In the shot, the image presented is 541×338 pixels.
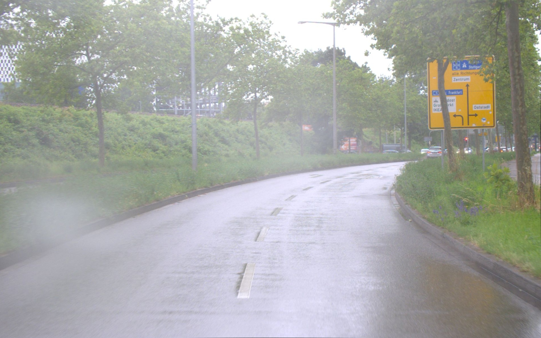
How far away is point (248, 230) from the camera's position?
17.4 m

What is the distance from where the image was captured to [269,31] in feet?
258

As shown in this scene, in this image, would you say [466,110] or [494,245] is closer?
[494,245]

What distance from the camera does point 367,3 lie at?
3453cm

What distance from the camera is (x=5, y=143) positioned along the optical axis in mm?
70630

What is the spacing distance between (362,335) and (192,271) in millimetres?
4103

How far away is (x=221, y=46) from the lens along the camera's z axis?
6656 cm

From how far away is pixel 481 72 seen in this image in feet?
135

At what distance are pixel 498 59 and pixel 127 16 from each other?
18796mm

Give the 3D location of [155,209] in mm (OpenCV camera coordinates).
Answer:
(-2634, 1013, 22460)

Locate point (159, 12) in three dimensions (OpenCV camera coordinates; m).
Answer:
(-5.38, -7.50, 47.70)

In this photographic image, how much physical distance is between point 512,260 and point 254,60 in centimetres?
5620

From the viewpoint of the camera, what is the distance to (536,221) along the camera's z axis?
50.5ft

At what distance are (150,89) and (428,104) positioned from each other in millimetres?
26474

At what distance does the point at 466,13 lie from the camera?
2059cm

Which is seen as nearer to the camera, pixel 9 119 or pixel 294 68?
pixel 9 119

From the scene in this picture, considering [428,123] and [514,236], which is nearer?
[514,236]

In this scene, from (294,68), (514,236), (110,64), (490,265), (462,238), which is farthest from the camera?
(294,68)

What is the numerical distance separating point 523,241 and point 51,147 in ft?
216

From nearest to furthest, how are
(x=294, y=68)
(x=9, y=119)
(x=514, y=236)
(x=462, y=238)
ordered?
(x=514, y=236) → (x=462, y=238) → (x=9, y=119) → (x=294, y=68)

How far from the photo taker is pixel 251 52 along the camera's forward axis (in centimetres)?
6722

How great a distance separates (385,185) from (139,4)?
1609 cm

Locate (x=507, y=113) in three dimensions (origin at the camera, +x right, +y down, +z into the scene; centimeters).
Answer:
(1013, -218, 4096)
